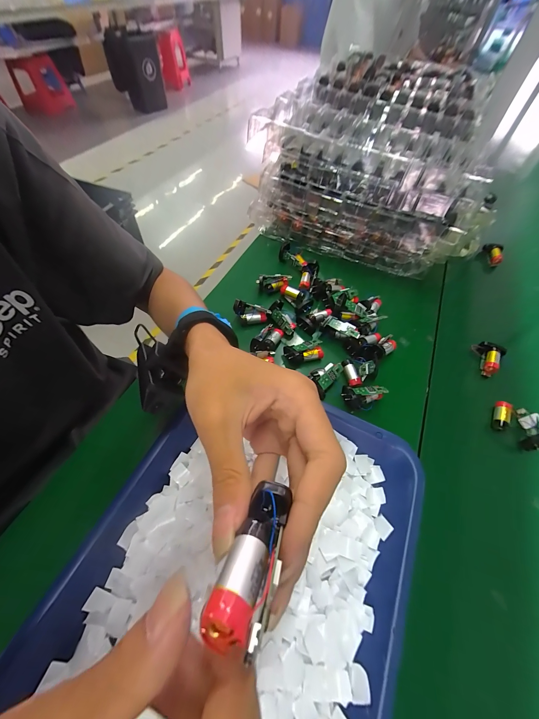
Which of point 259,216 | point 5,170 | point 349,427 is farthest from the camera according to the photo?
point 259,216

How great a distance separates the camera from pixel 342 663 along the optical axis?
199 mm

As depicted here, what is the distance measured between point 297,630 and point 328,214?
497 mm

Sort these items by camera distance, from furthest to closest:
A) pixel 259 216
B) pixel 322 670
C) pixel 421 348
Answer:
pixel 421 348 → pixel 259 216 → pixel 322 670

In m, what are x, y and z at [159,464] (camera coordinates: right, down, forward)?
(-0.109, 0.104, 0.258)

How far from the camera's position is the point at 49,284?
23.1 cm

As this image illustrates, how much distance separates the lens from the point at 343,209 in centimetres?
40.0

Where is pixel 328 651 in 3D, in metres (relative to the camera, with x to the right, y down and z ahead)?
(0.045, 0.225, 0.201)

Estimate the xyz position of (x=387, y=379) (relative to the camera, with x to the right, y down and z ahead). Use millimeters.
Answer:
(295, 50, 655)

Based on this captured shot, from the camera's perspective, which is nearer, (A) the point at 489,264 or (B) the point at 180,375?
(B) the point at 180,375

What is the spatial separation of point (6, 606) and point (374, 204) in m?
0.61

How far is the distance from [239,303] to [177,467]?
219 millimetres

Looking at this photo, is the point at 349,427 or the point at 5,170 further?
the point at 349,427

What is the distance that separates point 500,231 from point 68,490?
100.1 centimetres

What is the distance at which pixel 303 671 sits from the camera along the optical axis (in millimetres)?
194

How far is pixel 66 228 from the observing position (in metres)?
0.22

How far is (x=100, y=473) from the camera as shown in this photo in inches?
12.56

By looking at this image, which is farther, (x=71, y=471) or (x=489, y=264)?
(x=489, y=264)

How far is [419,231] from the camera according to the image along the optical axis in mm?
384

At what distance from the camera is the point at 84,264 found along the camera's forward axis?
246 millimetres

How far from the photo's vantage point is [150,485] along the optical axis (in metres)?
0.25

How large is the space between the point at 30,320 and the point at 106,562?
210 mm

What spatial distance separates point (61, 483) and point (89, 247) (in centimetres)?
26.1
